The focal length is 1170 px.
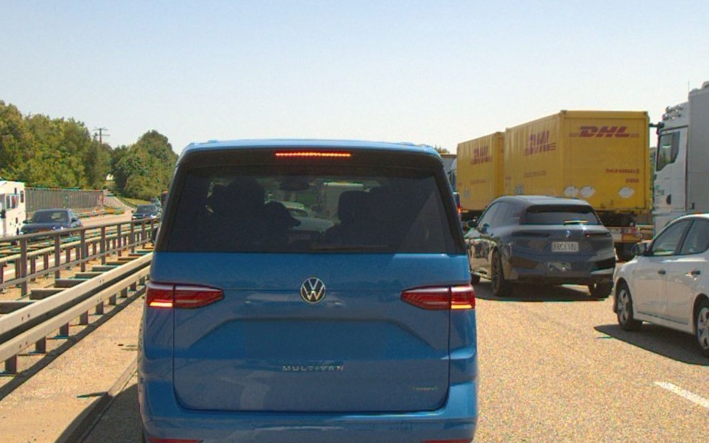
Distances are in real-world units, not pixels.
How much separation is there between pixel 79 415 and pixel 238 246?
2.65 metres

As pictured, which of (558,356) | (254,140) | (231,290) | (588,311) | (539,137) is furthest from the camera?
(539,137)

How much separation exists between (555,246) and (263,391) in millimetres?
14206

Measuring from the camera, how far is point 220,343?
6.07m

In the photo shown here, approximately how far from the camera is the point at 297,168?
20.0ft

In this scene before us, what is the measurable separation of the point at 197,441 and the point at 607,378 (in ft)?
19.1

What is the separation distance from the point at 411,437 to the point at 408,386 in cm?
27

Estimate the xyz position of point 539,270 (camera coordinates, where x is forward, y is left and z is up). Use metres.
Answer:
(19.64, -3.06, -0.77)

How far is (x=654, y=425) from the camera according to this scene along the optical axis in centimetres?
849

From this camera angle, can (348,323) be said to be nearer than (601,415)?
Yes

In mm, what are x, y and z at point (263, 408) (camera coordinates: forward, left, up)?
(6070, 472, -925)

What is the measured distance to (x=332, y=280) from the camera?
6.05 metres

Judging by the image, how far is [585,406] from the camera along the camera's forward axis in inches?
367

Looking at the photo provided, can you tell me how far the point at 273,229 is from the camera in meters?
6.11

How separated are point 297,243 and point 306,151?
0.49 m

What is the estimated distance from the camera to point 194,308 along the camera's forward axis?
6089mm

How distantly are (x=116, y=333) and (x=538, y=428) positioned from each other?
245 inches

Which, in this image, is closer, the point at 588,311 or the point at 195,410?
the point at 195,410

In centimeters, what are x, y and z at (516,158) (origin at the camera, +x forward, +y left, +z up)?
(3869, -528, 198)

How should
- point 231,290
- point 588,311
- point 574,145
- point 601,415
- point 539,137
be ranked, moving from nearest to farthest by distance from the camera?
point 231,290 < point 601,415 < point 588,311 < point 574,145 < point 539,137

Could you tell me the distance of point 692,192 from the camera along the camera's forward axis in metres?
22.6

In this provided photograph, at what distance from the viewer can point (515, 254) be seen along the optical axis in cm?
1981
